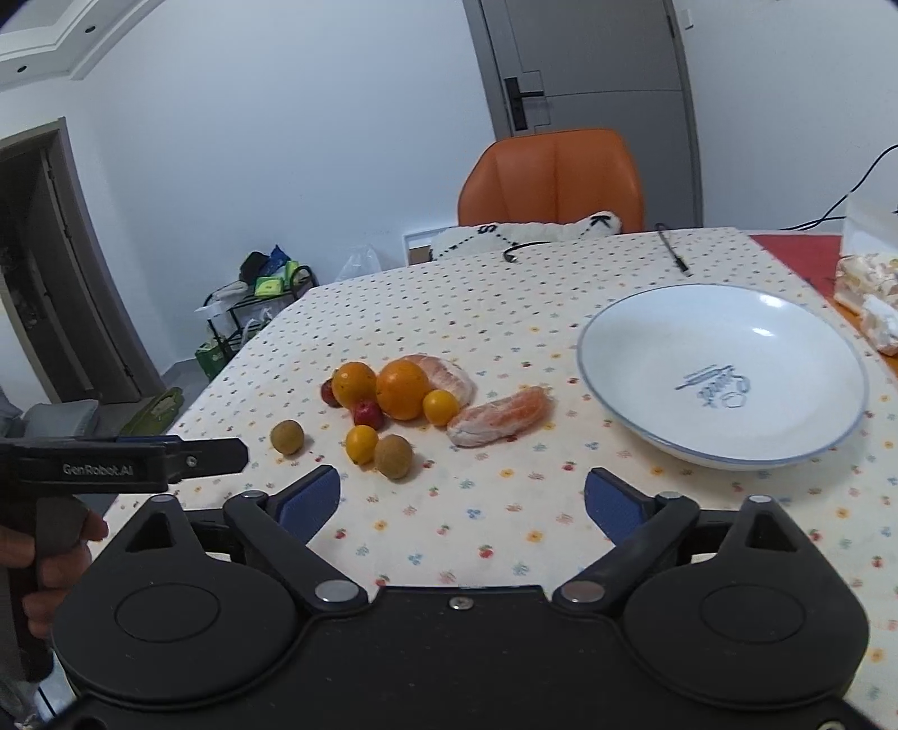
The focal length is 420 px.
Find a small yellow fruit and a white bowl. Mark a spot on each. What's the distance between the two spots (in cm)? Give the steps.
Small yellow fruit: at (363, 437), depth ≈ 27.5 cm
White bowl: at (734, 378), depth ≈ 25.4 cm
Difference in the image plane ≈ 26.3 cm
Depth difference = 27.5 − 25.4 = 2.1 cm
Distance = √(difference in the image plane² + depth difference²) = √(26.3² + 2.1²) = 26.4 cm
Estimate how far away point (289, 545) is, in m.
0.068
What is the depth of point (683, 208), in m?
1.600
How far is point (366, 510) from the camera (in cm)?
24.3
